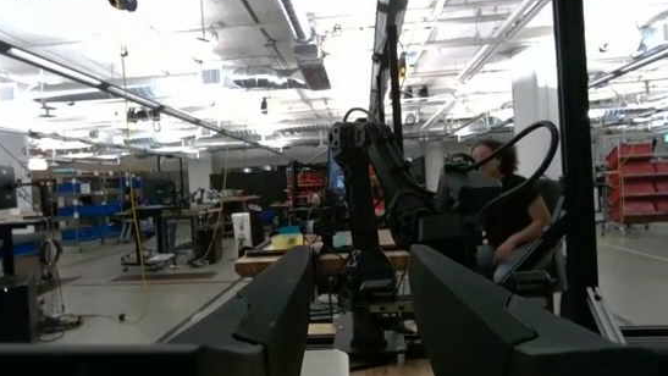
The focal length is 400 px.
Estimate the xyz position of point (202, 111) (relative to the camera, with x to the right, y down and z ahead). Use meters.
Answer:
(-1.830, -1.057, 5.469)

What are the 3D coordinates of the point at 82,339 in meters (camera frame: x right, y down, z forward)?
(-1.983, 1.198, 3.040)

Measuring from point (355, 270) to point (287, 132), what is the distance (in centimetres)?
506.1

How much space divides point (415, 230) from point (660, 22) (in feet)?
17.373

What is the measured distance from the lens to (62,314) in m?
3.466

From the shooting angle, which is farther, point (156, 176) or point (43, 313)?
point (156, 176)

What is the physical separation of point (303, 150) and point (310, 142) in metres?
0.162

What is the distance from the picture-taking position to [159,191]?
5418mm

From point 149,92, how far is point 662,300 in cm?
578.3

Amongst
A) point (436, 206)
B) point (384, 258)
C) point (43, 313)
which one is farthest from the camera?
point (43, 313)

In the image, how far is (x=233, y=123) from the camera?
18.118ft

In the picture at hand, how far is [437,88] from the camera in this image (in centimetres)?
527.0

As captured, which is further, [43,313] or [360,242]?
[43,313]

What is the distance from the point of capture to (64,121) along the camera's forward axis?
512.5cm

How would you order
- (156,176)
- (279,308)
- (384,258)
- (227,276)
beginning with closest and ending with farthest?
(279,308) → (384,258) → (227,276) → (156,176)

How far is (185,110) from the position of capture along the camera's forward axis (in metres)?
5.395

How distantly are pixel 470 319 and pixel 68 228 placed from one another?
6.447 m

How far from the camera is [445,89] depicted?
5.263 meters

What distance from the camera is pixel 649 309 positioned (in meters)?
2.905

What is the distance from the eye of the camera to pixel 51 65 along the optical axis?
165.13 inches

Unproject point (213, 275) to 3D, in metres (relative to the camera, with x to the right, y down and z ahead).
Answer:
(-1.523, 1.099, 4.934)

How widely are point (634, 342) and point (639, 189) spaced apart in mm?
5845

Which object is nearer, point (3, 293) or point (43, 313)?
point (3, 293)
